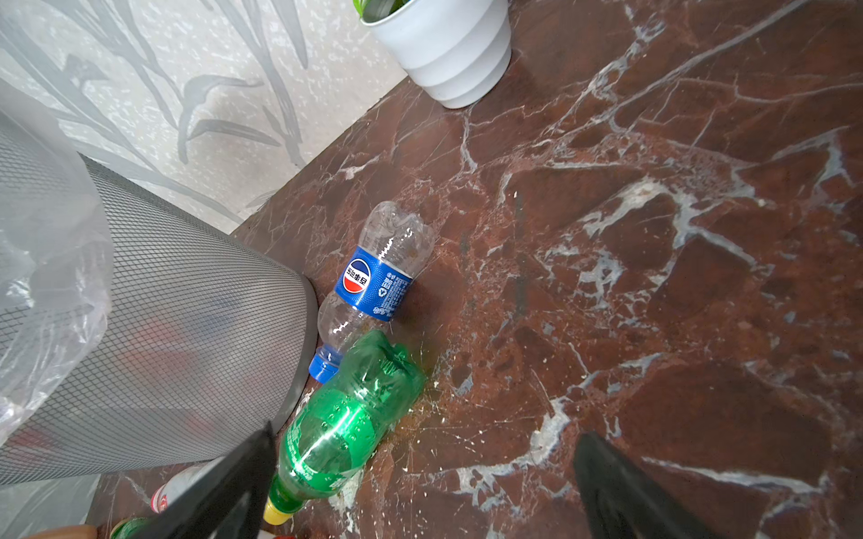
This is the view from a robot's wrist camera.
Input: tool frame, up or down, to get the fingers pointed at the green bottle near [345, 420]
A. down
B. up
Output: A. down
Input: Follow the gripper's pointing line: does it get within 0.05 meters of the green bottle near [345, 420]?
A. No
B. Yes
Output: A. No
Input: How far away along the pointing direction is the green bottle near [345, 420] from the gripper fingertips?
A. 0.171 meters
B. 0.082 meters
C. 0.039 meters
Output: B. 0.082 meters
